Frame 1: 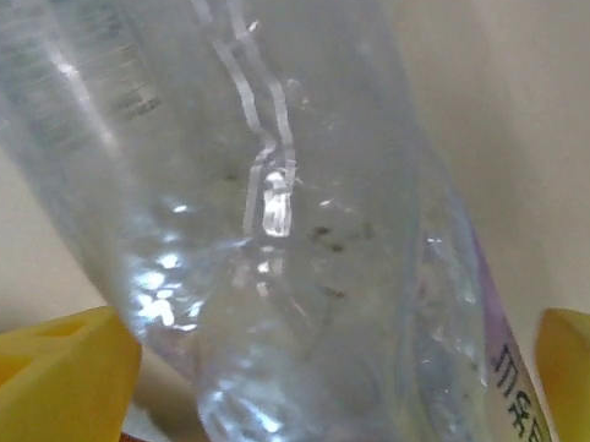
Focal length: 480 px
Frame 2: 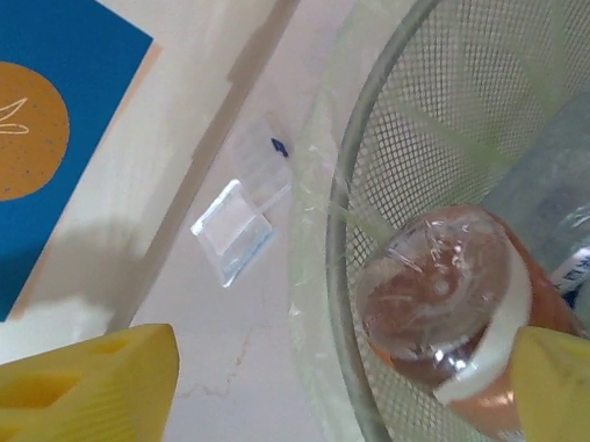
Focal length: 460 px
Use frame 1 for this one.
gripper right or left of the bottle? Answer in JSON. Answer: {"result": "right"}
